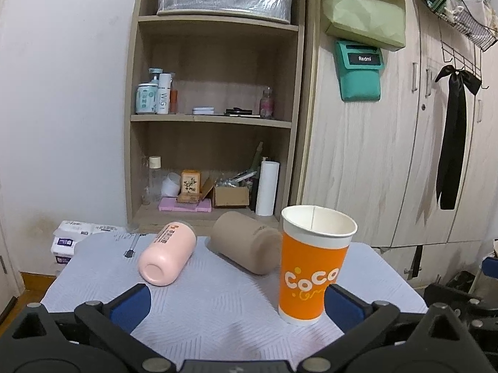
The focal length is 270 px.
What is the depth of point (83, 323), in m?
0.08
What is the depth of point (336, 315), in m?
0.12
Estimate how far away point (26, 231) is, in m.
1.10
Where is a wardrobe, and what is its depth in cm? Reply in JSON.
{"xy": [395, 144], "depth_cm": 70.6}
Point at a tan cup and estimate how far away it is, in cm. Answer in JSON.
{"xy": [248, 242], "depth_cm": 39.7}
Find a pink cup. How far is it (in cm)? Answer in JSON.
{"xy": [168, 253], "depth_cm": 35.4}
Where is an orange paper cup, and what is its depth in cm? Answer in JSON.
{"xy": [313, 268], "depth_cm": 27.4}
